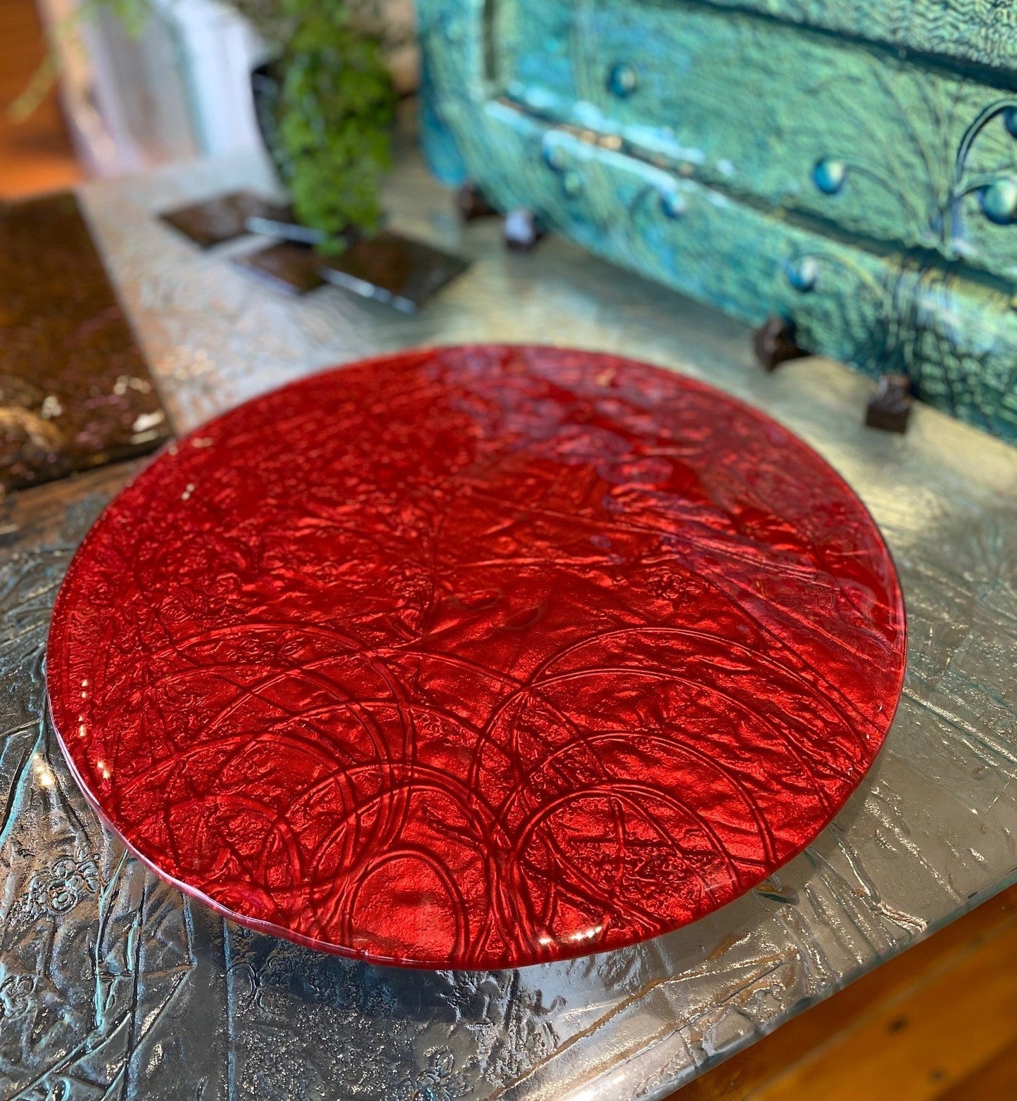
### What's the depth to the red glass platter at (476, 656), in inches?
approx. 29.5 in

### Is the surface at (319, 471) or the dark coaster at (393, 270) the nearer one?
the surface at (319, 471)

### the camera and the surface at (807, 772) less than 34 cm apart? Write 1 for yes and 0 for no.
0

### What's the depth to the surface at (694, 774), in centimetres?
approx. 69.9 cm

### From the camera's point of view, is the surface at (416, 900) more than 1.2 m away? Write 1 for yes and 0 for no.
0

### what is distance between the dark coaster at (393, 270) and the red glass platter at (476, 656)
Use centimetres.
approx. 46.0 cm

